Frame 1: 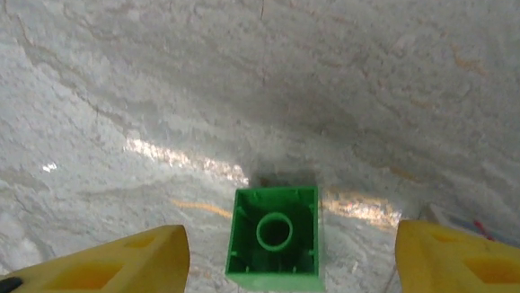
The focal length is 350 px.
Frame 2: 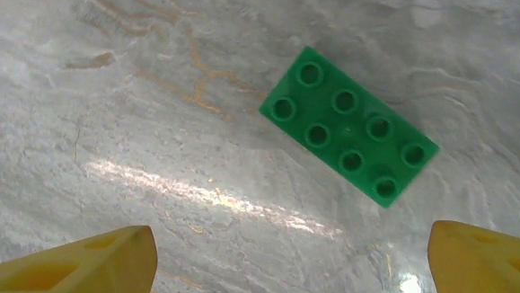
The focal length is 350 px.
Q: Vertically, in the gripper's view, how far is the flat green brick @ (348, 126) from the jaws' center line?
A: 0.4in up.
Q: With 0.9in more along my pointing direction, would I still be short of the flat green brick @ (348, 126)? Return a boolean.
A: True
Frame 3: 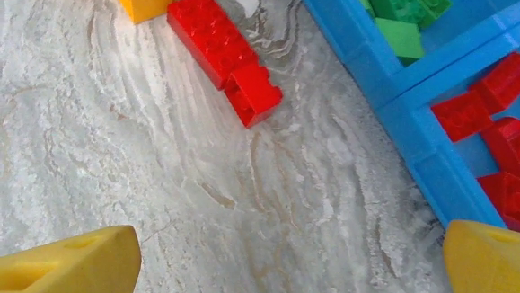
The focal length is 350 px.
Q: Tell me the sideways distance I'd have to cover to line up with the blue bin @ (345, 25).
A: 1.5in right.
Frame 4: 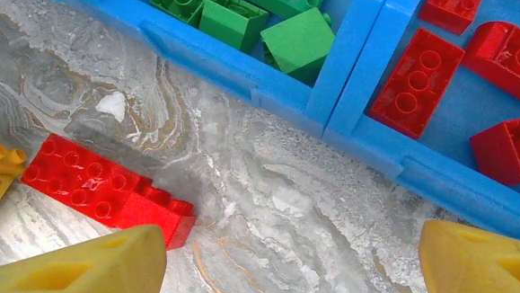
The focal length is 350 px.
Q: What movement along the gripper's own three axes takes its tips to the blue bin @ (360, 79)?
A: 1.1in right, 0.8in up, 2.7in forward.
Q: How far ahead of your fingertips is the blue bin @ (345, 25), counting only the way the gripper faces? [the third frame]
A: Roughly 6.8in.
